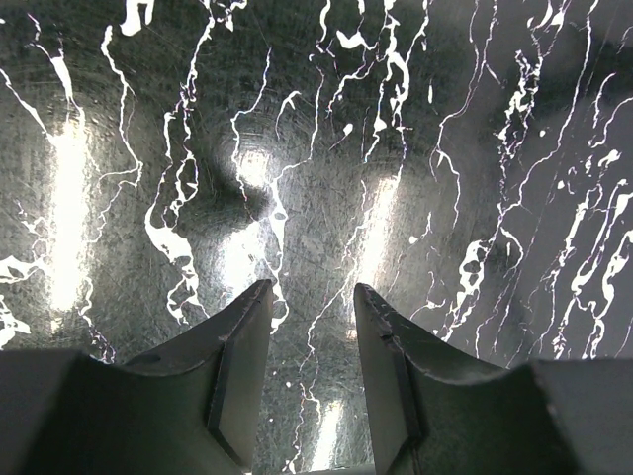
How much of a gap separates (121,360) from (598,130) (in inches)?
14.83

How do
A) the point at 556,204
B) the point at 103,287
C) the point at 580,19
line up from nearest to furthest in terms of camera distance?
the point at 103,287 → the point at 580,19 → the point at 556,204

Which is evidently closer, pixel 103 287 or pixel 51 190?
pixel 51 190

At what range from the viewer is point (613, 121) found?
30.0 cm

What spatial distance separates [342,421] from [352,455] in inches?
1.56

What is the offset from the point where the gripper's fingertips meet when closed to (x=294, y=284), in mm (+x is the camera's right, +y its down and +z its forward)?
(-13, 8, 98)

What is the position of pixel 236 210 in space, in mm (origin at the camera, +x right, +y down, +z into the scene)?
(-46, -18, 221)

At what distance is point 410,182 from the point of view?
254 mm

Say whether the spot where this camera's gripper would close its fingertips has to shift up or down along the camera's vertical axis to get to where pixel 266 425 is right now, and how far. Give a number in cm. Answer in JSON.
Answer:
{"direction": "down", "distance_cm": 11.2}

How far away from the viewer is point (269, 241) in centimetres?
23.3

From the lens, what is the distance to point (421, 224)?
0.267 m

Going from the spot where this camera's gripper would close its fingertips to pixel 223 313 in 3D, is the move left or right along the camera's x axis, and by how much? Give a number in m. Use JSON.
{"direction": "left", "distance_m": 0.024}

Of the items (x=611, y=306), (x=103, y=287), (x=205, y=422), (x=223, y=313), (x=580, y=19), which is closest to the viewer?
(x=205, y=422)

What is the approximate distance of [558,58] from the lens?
26.5 centimetres

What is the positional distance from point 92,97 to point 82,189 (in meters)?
0.045

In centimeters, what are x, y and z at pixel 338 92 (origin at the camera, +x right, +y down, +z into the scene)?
(1.2, -8.5, 22.1)

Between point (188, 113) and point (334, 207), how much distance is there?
9.9 cm

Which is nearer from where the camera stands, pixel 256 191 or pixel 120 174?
pixel 120 174

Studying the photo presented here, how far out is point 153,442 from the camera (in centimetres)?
5.1

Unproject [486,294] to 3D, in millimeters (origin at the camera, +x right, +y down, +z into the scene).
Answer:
(135, 43, 308)

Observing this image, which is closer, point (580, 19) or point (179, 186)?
point (179, 186)

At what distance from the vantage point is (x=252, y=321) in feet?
0.334

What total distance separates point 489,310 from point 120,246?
275 millimetres

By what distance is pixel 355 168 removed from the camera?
0.781 feet

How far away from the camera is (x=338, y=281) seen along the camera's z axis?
0.847 ft

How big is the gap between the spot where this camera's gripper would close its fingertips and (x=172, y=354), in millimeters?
79

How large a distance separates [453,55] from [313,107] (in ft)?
0.321
